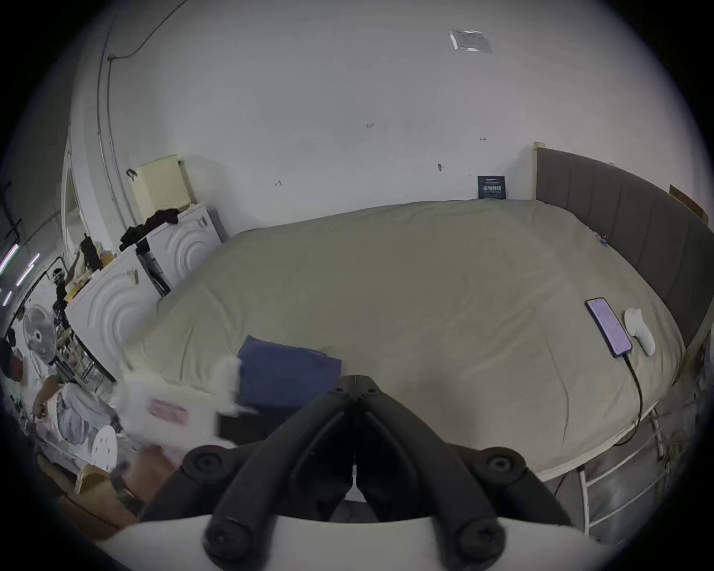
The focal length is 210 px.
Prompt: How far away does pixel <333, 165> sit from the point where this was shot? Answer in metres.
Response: 1.083 metres from the camera.

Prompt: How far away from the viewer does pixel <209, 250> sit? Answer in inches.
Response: The depth is 50.1 inches.

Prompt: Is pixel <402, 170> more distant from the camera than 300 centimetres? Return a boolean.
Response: false

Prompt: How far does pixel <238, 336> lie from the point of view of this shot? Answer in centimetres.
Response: Looks like 46.7 centimetres.

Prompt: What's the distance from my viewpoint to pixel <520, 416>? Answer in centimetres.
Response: Depth: 20.7 centimetres.

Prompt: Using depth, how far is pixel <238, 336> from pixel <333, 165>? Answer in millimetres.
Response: Straight line: 1038 millimetres.

